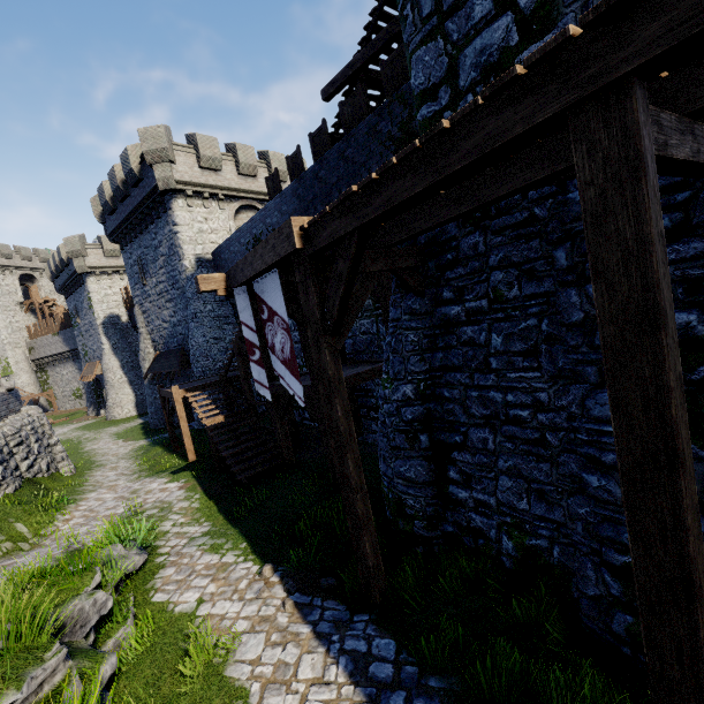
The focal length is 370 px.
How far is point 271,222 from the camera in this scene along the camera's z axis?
51.6 ft

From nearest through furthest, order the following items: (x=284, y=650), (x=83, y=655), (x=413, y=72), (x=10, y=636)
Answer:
(x=10, y=636) < (x=83, y=655) < (x=284, y=650) < (x=413, y=72)

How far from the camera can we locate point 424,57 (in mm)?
6287

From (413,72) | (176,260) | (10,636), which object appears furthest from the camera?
(176,260)

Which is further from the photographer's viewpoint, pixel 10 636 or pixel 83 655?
pixel 83 655

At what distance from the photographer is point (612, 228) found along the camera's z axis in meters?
2.22

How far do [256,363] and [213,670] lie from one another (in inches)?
203

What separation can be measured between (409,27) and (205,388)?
1376 cm

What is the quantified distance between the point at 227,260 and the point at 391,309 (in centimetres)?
1559

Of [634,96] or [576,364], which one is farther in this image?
[576,364]

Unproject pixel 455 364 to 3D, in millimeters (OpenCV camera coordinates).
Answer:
(1737, 212, 6194)

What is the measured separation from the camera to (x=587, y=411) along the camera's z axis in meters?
4.53

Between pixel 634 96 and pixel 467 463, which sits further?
pixel 467 463

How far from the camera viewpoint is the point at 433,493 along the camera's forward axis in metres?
6.70

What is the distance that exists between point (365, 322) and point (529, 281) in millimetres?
8148

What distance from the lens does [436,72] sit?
6169 mm

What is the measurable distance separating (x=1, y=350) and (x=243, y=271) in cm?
5973

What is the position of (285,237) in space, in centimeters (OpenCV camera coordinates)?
(-98, -167, 538)

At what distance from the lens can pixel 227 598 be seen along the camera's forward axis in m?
6.48

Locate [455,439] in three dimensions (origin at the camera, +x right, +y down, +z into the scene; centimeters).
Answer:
(174, 147, 620)

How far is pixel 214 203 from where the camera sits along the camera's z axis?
73.4 feet

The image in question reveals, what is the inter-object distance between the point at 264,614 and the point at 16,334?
61.6m

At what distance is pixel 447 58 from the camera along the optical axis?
5.94 meters
